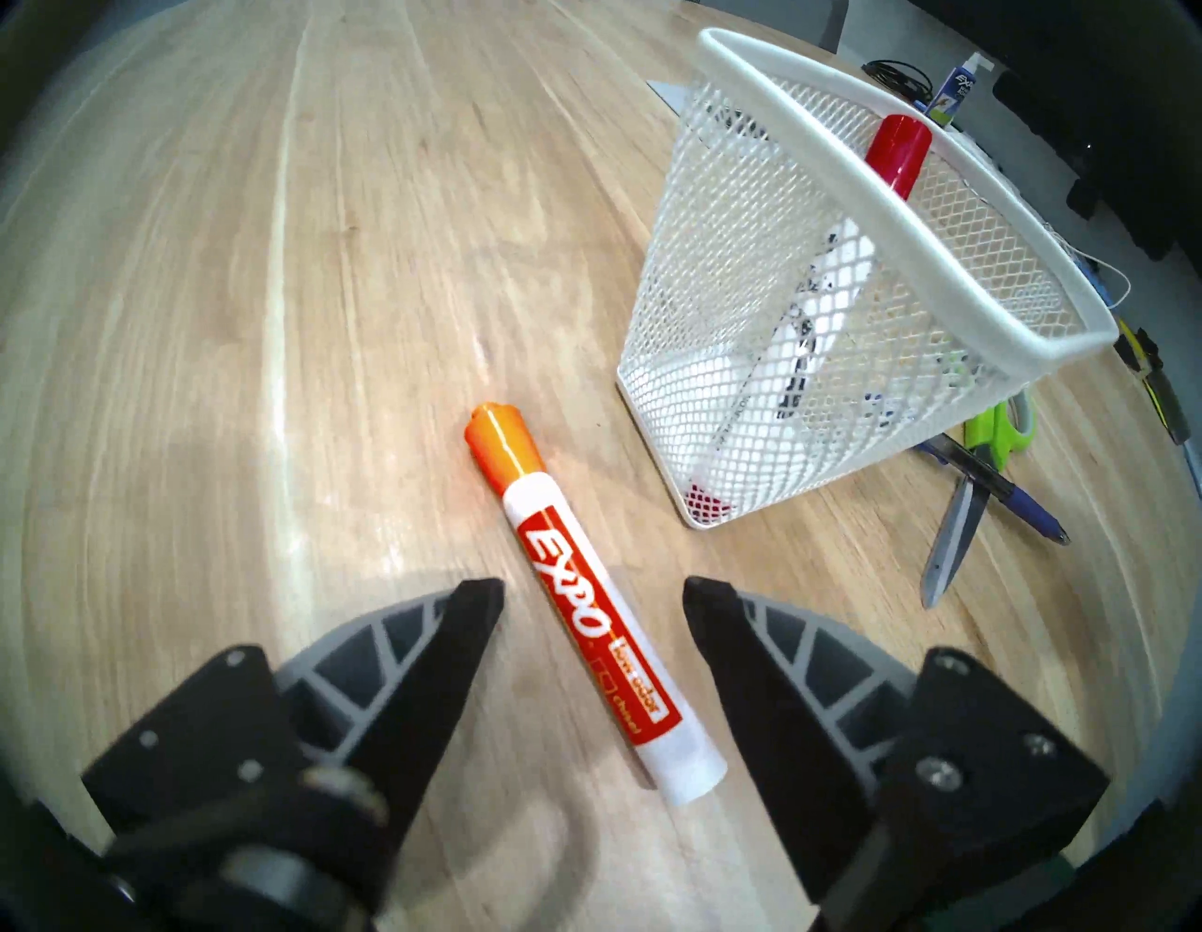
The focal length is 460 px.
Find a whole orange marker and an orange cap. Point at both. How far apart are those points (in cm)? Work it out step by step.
Whole orange marker: pixel (669, 739), depth ≈ 10.4 cm
Orange cap: pixel (498, 438), depth ≈ 13.3 cm
Gap in the image plane ≈ 8.7 cm
Depth gap = 13.3 - 10.4 = 2.9 cm
Distance = sqrt(gap in the image plane^2 + depth gap^2) = sqrt(8.7^2 + 2.9^2) = 9.2 cm
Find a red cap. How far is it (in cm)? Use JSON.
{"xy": [899, 147], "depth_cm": 11.2}
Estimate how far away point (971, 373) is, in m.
0.06
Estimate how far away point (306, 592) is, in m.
0.11
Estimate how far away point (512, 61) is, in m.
0.30
